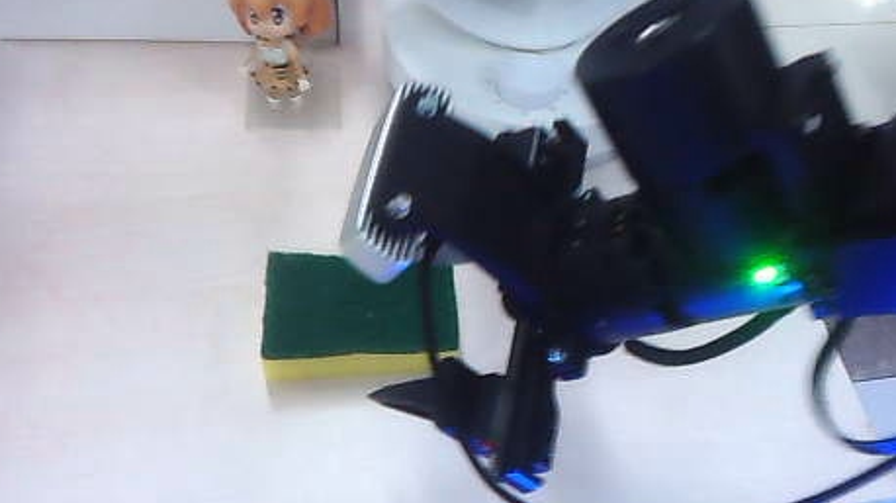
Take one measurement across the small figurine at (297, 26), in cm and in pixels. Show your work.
Actual size ≈ 5.0 cm
Edges: (255, 36), (333, 18)
Apparent size = √((333 - 255)² + (36 - 18)²) = 80 px
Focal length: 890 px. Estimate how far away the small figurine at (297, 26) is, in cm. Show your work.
Distance from the camera = focal length · actual size / apparent size = 890 · 5.0 / 80 = 55.6 cm
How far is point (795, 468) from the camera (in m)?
0.498
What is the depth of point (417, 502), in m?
0.455
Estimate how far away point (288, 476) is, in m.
0.453
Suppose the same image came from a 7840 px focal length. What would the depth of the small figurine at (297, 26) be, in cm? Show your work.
Distance from the camera = focal length · actual size / apparent size = 7840 · 5.0 / 80 = 490.0 cm
